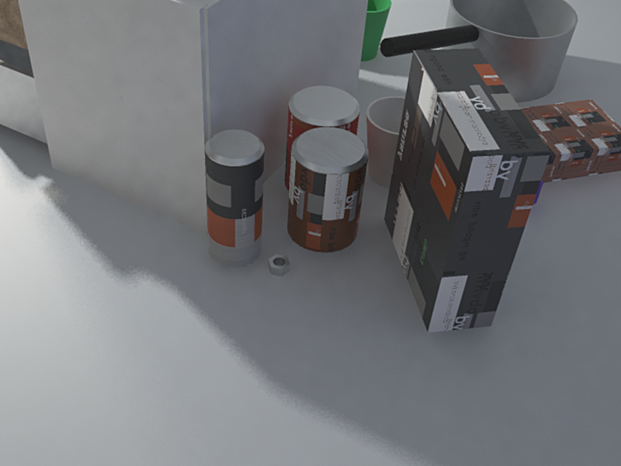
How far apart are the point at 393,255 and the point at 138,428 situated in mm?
311

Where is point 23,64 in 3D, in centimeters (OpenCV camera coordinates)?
(-34.2, -20.0, 90.0)

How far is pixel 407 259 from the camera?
747 millimetres

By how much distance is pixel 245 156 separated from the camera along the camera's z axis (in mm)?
663

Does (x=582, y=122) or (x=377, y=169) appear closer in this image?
(x=377, y=169)

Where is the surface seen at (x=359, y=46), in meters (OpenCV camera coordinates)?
(0.062, -0.237, 0.963)

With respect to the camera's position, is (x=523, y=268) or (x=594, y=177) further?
(x=594, y=177)

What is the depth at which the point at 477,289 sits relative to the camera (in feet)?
2.203

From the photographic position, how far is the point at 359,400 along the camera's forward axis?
641mm

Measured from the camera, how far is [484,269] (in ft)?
2.149

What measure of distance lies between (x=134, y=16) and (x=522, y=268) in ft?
1.473

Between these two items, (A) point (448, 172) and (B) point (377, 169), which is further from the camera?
(B) point (377, 169)

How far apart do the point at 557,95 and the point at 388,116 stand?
308 mm

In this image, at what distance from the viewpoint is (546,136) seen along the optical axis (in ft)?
2.904

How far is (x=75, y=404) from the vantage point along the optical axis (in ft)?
2.034

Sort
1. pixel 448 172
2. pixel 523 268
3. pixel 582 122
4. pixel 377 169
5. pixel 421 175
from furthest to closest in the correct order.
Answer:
pixel 582 122 > pixel 377 169 > pixel 523 268 > pixel 421 175 > pixel 448 172

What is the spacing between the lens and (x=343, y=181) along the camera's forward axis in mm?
707

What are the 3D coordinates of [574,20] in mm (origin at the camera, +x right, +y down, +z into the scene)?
(350, -281, 1001)

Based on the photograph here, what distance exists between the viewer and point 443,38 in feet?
3.009

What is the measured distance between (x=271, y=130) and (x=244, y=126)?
0.217ft

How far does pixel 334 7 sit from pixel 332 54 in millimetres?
63

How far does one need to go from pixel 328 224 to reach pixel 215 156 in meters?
0.141

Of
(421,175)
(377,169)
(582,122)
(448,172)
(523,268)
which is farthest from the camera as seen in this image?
(582,122)
